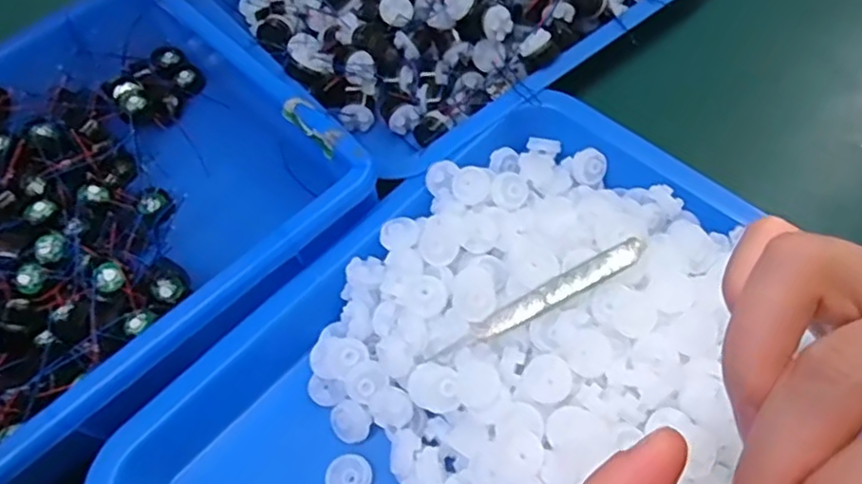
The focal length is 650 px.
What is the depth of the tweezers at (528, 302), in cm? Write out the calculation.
Edge pixels: (426, 359), (645, 243)
Actual size parallel to the image plane: about 11.7 cm
Apparent size = sqrt((645 - 426)^2 + (359 - 243)^2) = 248 px
Distance = focal length * actual size / apparent size = 650 * 11.7 / 248 = 30.7 cm
